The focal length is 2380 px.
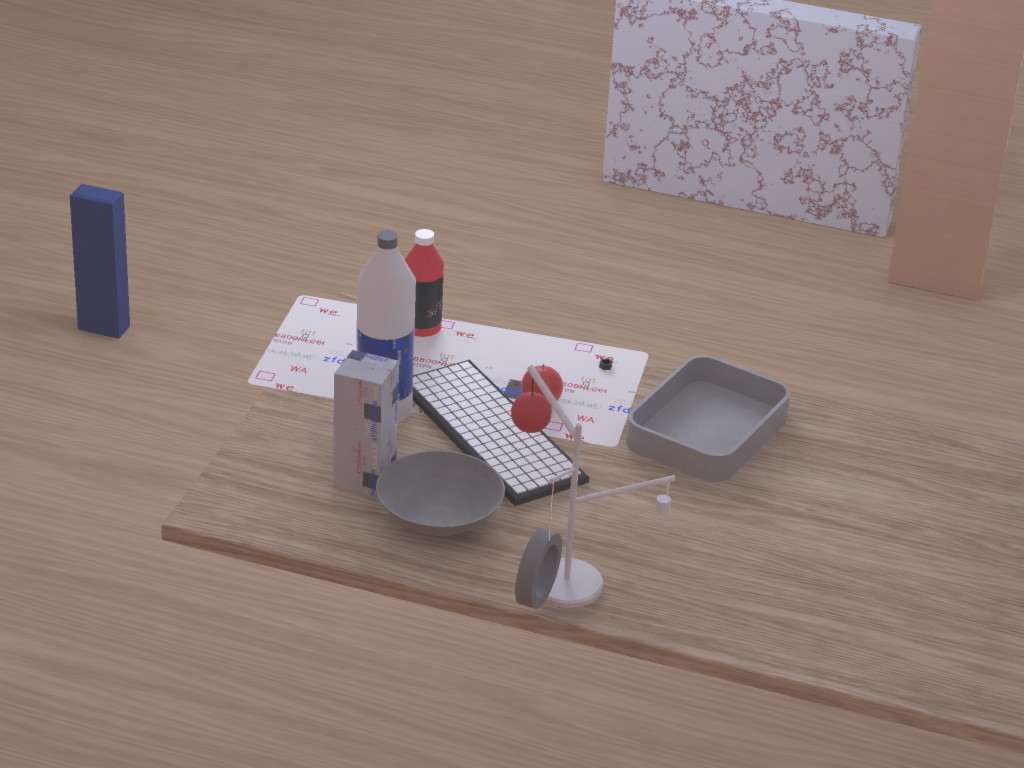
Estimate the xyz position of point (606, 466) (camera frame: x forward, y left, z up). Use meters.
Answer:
(3.607, -0.143, -0.125)

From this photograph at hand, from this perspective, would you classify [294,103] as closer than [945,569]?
No

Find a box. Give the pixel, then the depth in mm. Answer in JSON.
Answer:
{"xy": [364, 420], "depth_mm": 3446}

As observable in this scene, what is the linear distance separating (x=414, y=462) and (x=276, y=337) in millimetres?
455

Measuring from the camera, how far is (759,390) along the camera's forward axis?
3759mm

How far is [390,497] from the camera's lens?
11.404 ft

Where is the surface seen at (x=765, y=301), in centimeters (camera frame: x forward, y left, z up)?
(546.8, -58.2, 18.9)

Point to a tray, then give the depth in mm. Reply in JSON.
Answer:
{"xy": [708, 418], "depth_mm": 3722}

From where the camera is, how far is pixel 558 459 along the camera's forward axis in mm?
3586

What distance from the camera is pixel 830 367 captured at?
5.249 meters

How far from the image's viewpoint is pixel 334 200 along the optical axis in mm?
5761

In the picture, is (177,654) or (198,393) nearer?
(177,654)

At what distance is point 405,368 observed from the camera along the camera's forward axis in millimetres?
3630

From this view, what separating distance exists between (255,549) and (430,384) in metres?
0.474

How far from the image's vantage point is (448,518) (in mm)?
3472

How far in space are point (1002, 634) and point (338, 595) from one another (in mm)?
1562

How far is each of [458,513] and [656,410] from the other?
0.414m

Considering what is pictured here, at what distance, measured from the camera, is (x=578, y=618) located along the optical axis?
10.835ft

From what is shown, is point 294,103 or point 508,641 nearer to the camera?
point 508,641
